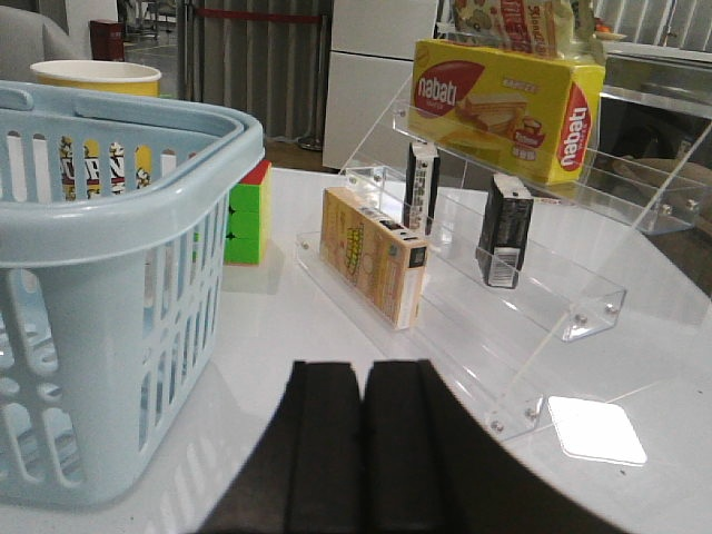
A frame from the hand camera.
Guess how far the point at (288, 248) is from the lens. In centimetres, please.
63 cm.

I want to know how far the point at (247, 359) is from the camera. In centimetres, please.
43 cm.

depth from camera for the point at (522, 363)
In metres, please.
0.46 m.

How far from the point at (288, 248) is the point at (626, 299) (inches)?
15 in.

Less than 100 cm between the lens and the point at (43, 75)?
Yes.

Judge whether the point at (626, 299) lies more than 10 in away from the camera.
Yes.

